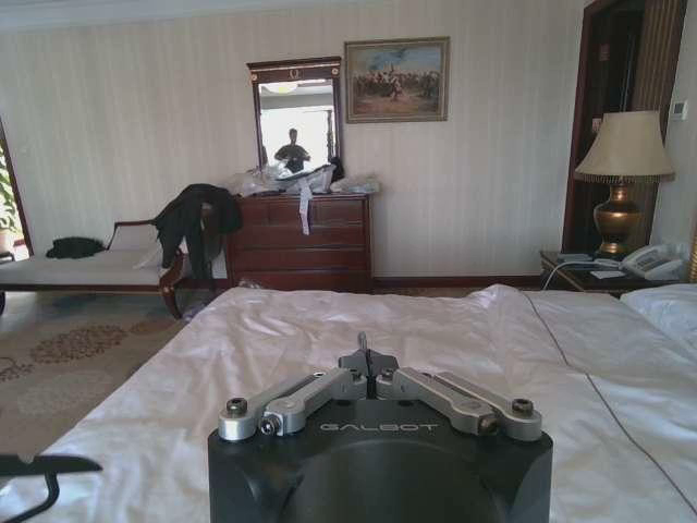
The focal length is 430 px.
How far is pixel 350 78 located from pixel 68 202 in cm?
283.3

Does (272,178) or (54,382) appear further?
(272,178)

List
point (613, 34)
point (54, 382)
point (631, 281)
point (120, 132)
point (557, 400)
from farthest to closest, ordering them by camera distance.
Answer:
1. point (120, 132)
2. point (613, 34)
3. point (54, 382)
4. point (631, 281)
5. point (557, 400)

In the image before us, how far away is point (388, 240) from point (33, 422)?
2.704 meters

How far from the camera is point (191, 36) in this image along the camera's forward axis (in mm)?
3447

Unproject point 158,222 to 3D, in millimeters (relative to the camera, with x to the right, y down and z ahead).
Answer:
(-1361, -309, 3129)

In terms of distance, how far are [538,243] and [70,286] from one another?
3807 mm

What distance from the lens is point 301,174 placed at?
128.15 inches

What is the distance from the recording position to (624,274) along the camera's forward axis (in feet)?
6.358

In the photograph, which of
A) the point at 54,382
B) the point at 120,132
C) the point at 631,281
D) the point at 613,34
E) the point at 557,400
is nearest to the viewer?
the point at 557,400

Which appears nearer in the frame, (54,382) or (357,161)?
(54,382)

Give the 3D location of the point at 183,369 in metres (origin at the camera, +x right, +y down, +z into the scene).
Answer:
(-0.465, 0.306, 1.236)

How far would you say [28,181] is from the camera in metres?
3.947

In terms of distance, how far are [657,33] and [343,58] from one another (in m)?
2.038

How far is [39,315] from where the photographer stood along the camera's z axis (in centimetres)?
343.4

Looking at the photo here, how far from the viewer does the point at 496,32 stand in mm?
3185

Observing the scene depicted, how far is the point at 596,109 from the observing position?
312.0 cm

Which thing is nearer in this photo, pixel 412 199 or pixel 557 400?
pixel 557 400

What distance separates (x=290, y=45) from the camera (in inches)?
132.99

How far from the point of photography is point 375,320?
1.557 metres

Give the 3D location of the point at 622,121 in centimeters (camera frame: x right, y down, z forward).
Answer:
(133.8, -68.8, 202.5)

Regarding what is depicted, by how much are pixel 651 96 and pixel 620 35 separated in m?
1.030

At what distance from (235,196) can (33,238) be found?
2331mm
